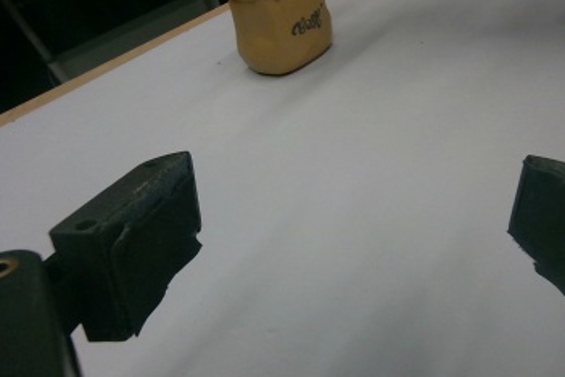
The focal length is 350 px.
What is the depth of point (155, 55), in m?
0.389
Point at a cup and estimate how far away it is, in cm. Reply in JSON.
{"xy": [280, 29], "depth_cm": 26.7}
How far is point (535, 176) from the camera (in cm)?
8.3
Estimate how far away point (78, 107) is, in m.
0.328
